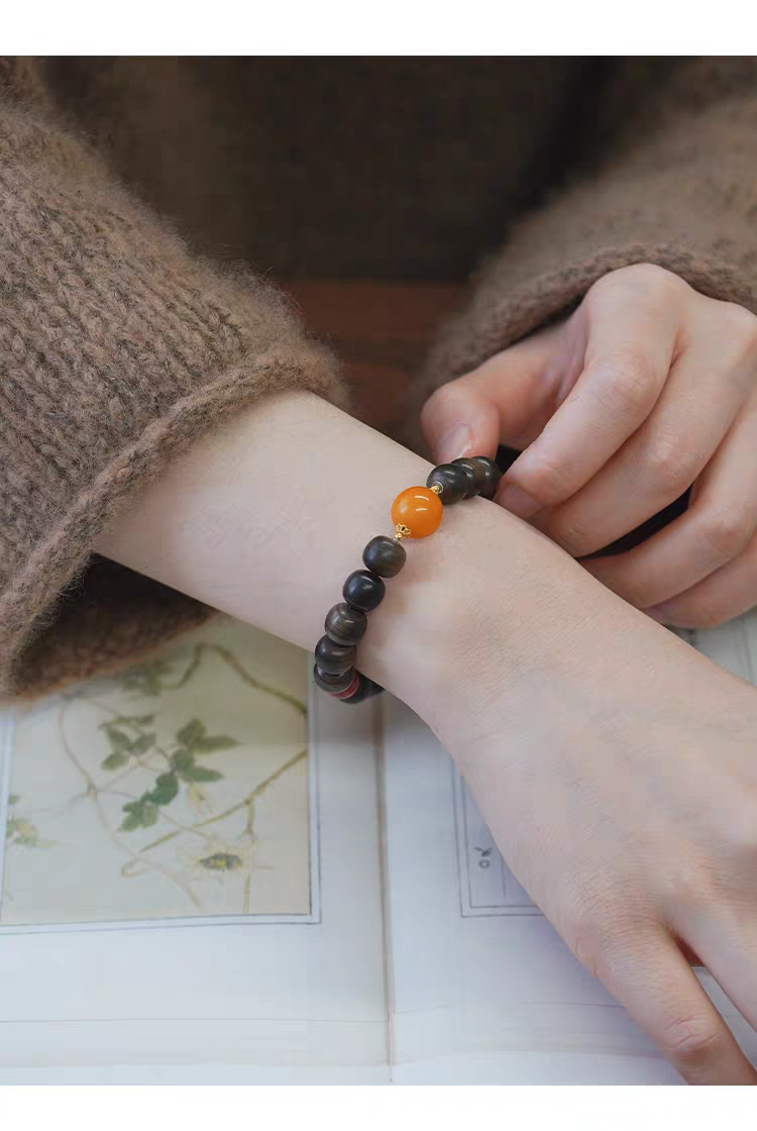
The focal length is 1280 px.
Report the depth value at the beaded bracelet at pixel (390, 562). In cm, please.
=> about 26.7 centimetres
